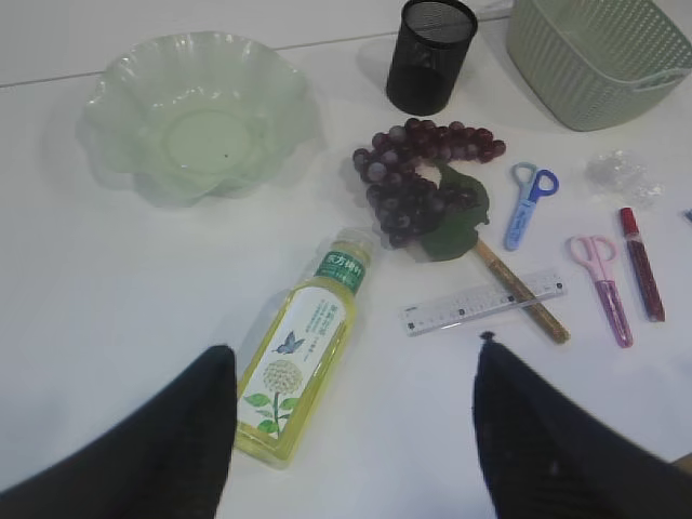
Q1. Looking at the gripper, is the bottle off to its left or its right?
A. right B. left
A1. B

Q2. Looking at the gripper, is the grape at x=375, y=173 off to its left or its right?
A. right B. left
A2. A

Q3. Looking at the gripper, is the ruler off to its left or its right?
A. right B. left
A3. A

Q4. What about the green neck label, within 200 mm of the jaw tips?
A. No B. Yes
A4. A

